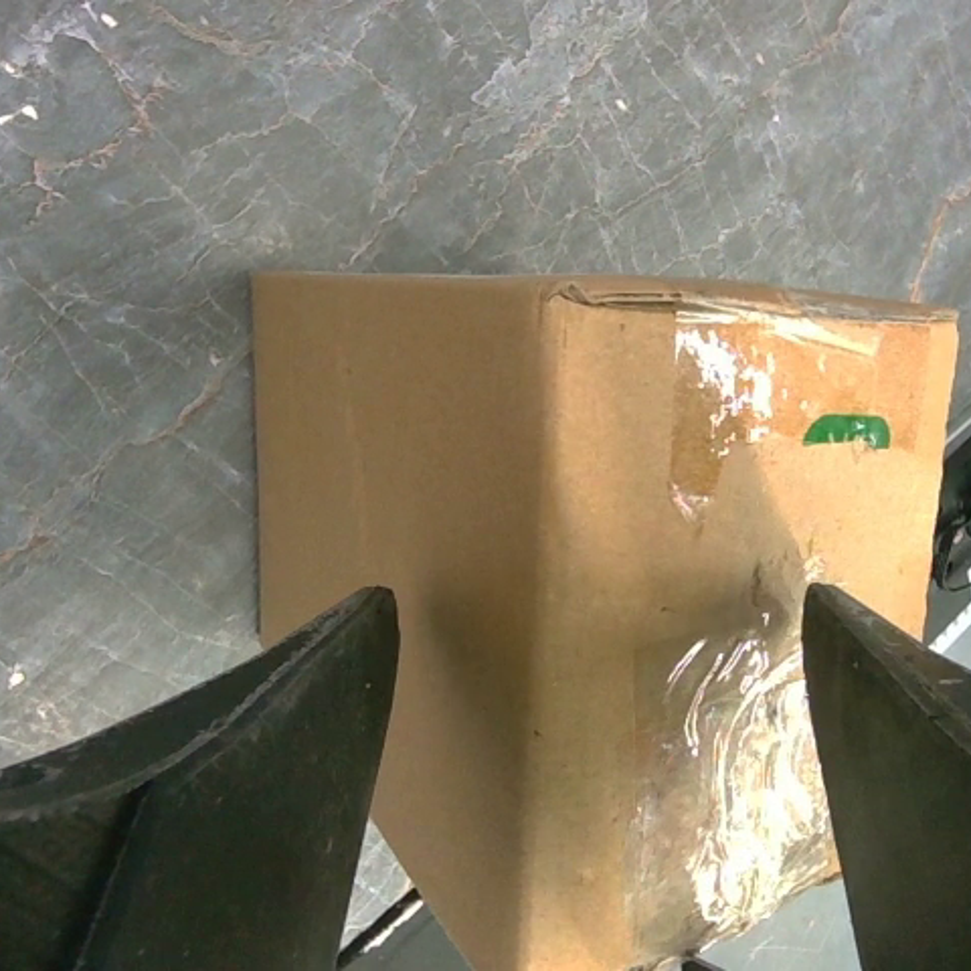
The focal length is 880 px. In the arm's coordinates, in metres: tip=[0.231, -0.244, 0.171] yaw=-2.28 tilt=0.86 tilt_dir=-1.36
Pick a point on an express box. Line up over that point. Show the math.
Express box: pixel (545, 526)
Where the gripper would land: (595, 597)
Error right in the image ~ -0.019 m
Error up in the image ~ 0.019 m
Image right, in the arm's axes = (cos(yaw), sin(yaw)) = (cos(-2.28), sin(-2.28)) = (-0.651, -0.759)
Image up, in the arm's axes = (-sin(yaw), cos(yaw)) = (0.759, -0.651)
Move = error right * image right + error up * image up = -0.019 * (-0.651, -0.759) + 0.019 * (0.759, -0.651) = (0.027, 0.002) m
Target = tip + move = (0.231, -0.244) + (0.027, 0.002) = (0.258, -0.242) m
Length of the move = sqrt(0.027**2 + 0.002**2) = 0.027 m
Already lined up (within 0.02 m)? 0.027 >= 0.02, so no
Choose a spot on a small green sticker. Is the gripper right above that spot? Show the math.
Small green sticker: pixel (844, 429)
Where the gripper would land: (595, 597)
Error right in the image ~ 0.041 m
Error up in the image ~ 0.027 m
Image right, in the arm's axes = (cos(yaw), sin(yaw)) = (cos(-2.28), sin(-2.28)) = (-0.651, -0.759)
Image up, in the arm's axes = (-sin(yaw), cos(yaw)) = (0.759, -0.651)
Move = error right * image right + error up * image up = 0.041 * (-0.651, -0.759) + 0.027 * (0.759, -0.651) = (-0.006, -0.049) m
Target = tip + move = (0.231, -0.244) + (-0.006, -0.049) = (0.225, -0.293) m
Length of the move = sqrt((-0.006)**2 + (-0.049)**2) = 0.049 m
Lined up (within 0.02 m)? 0.049 >= 0.02, so no
